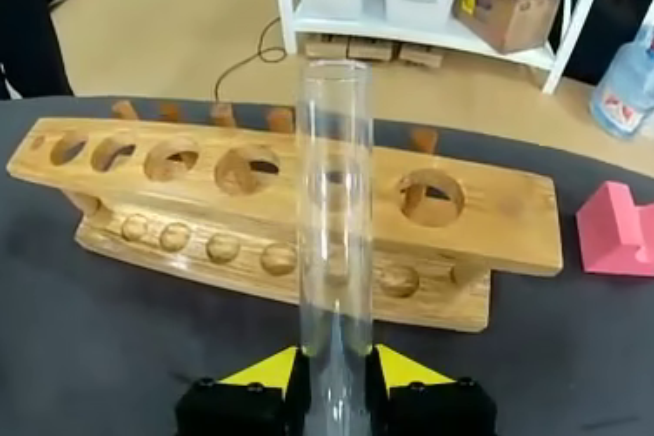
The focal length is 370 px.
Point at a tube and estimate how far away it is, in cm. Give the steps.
Pixel: (331, 120)
Edge pixels: (301, 316), (371, 316)
Size in pixels = 371 - 301 = 70 px
Real size ≈ 1.9 cm
Depth = focal length × real size / size in pixels = 370 × 1.9 / 70 = 10.0 cm
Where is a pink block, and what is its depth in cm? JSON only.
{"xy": [628, 238], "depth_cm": 15.6}
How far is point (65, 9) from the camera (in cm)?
205.9
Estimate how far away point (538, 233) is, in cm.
10.4
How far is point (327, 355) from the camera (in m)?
0.10
